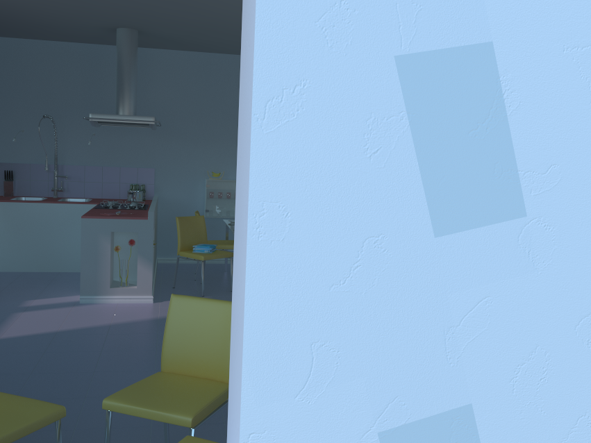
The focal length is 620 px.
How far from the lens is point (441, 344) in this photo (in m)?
1.11

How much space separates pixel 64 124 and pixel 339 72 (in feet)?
21.5

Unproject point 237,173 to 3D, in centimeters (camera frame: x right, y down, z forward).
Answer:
(-11, -9, 118)

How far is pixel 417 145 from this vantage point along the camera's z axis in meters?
1.06

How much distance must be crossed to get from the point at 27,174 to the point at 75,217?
0.94 metres

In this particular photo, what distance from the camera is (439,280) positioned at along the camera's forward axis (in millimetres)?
1098

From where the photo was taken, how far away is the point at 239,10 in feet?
16.4

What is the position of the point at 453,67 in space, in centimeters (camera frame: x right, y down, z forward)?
(27, -27, 106)

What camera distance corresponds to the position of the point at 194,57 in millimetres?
7147

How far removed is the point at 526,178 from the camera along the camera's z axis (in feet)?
3.64

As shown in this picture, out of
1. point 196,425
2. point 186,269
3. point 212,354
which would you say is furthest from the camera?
point 186,269

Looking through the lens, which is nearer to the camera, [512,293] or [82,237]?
[512,293]

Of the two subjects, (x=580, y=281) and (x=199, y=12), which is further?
(x=199, y=12)

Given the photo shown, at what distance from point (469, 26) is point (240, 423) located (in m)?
0.79

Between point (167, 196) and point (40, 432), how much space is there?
457cm

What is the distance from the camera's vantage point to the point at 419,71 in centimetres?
105

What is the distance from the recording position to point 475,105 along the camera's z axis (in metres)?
1.07

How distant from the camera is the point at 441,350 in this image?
1113 mm

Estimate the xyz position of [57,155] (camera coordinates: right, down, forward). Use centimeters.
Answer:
(-266, -73, 684)

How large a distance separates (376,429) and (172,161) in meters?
6.42

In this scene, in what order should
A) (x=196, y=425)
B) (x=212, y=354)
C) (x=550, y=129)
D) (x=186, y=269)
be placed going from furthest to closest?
(x=186, y=269) → (x=212, y=354) → (x=196, y=425) → (x=550, y=129)

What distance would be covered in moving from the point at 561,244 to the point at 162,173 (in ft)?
21.2

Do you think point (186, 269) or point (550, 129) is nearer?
point (550, 129)
